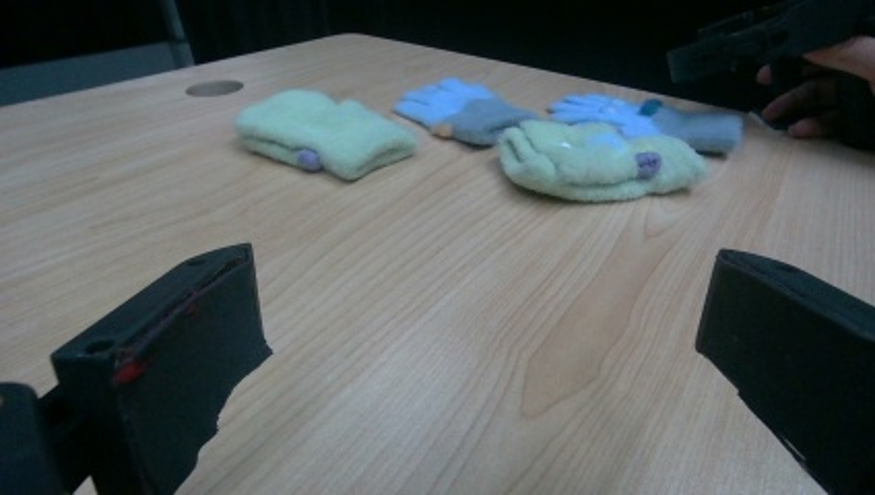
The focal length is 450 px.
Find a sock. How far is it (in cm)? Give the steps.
Location: (706, 128)
Opposite edges: (554, 104), (739, 136)
Apparent size = √((739 − 554)² + (136 − 104)²) = 188 px
True size ≈ 13.3 cm
Depth = focal length × true size ÷ apparent size = 450 × 13.3 ÷ 188 = 31.8 cm
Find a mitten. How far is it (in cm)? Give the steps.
Location: (314, 133)
Opposite edges: (242, 113), (410, 155)
Apparent size = √((410 − 242)² + (155 − 113)²) = 173 px
True size ≈ 11.5 cm
Depth = focal length × true size ÷ apparent size = 450 × 11.5 ÷ 173 = 29.9 cm
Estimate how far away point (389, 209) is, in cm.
24.5
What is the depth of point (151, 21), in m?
1.511
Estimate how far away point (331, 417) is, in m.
0.143
